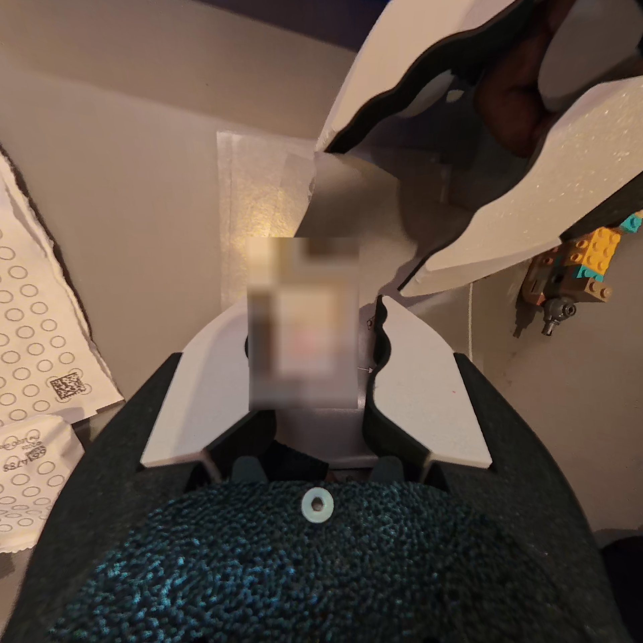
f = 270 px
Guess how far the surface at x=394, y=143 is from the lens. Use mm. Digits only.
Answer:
159
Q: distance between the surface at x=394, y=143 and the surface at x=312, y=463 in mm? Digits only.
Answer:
194
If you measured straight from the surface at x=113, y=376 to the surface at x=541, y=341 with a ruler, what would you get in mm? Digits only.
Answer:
267
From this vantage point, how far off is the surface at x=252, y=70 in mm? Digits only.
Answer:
143
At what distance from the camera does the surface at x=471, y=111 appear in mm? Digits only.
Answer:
164
